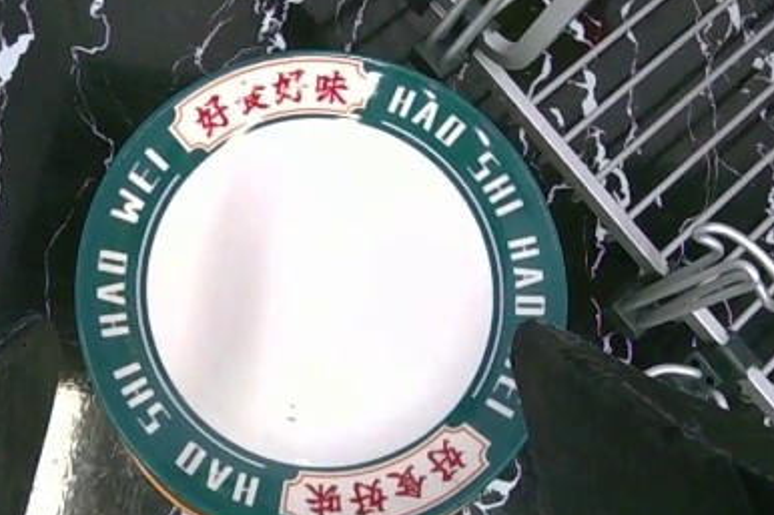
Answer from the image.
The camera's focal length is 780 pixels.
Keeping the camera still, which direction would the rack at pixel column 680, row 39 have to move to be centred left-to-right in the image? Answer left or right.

left

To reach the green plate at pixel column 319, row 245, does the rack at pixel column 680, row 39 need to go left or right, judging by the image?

left

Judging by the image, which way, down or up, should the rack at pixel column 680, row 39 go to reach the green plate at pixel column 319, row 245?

down

